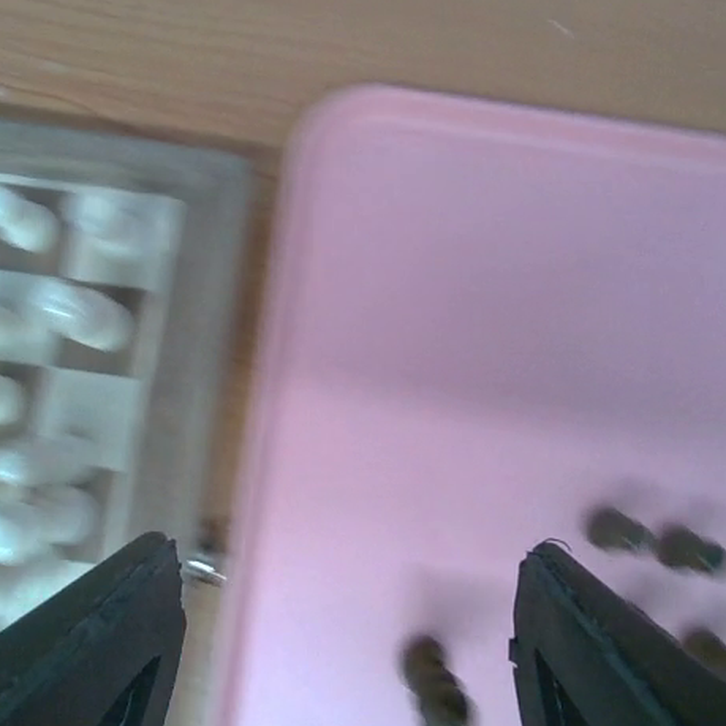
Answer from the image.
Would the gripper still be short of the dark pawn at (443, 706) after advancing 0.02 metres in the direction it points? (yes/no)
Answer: Yes
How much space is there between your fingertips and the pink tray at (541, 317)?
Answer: 17.0 centimetres
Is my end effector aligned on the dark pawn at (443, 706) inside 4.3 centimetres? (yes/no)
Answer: No
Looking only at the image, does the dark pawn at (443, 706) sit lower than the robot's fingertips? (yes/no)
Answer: Yes
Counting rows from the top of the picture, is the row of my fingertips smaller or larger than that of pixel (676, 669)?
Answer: Smaller
